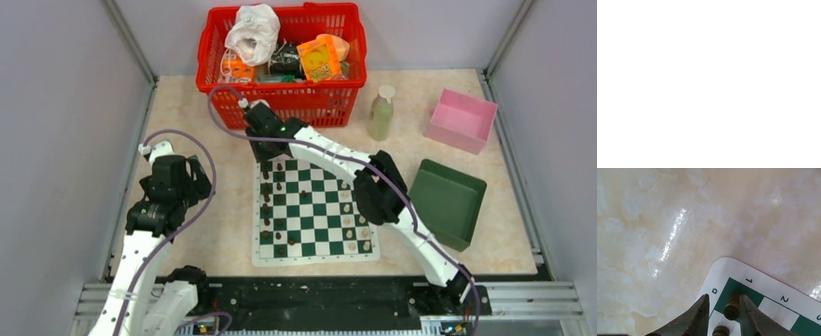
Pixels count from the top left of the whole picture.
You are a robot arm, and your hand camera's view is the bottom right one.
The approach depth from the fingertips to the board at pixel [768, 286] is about 24 millimeters.
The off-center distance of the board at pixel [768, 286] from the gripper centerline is 40 millimeters right.
